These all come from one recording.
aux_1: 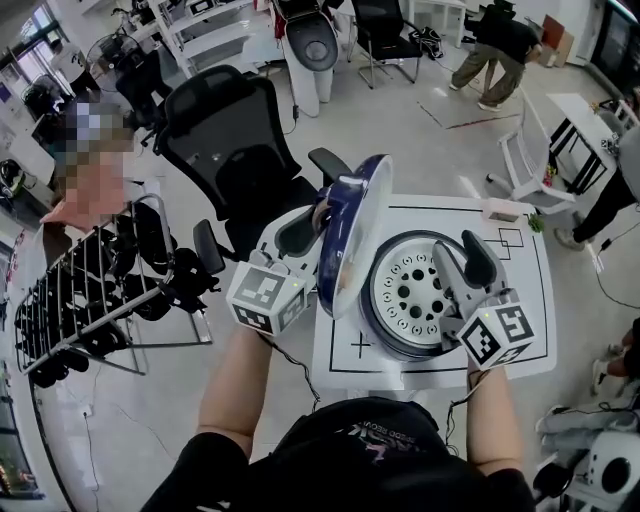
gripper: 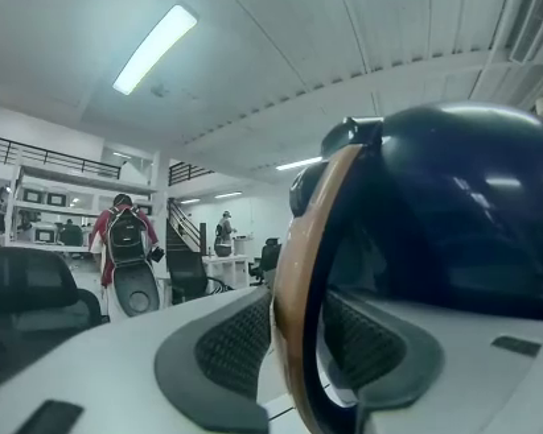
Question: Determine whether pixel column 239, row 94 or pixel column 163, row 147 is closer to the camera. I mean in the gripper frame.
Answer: It looks like pixel column 239, row 94 is nearer.

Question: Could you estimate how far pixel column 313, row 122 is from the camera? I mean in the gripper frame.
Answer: It's about 283 centimeters away.

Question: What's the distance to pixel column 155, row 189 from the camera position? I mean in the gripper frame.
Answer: About 291 centimeters from the camera.

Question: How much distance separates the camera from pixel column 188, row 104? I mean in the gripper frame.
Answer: The camera is 231 centimeters from pixel column 188, row 104.

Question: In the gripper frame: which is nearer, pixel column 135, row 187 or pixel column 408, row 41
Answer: That would be pixel column 408, row 41.

